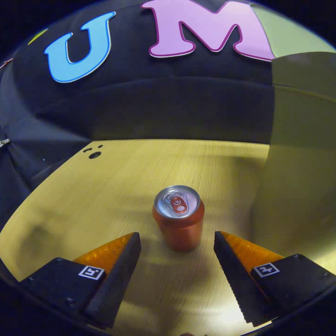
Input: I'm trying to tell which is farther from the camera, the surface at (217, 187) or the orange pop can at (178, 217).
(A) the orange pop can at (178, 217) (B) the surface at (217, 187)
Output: B
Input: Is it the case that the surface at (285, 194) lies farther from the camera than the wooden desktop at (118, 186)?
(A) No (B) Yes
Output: A
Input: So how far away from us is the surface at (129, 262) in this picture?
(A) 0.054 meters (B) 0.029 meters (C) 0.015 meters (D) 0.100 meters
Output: D
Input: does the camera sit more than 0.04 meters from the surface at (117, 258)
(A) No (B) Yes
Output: B
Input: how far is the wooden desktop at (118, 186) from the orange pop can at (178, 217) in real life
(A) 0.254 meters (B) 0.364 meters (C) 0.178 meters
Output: A
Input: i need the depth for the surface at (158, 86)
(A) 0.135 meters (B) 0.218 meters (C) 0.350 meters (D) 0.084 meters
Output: C
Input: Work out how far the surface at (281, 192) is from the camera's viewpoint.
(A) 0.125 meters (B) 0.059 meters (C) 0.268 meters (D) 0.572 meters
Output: A
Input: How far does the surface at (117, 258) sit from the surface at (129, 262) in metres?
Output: 0.018 meters
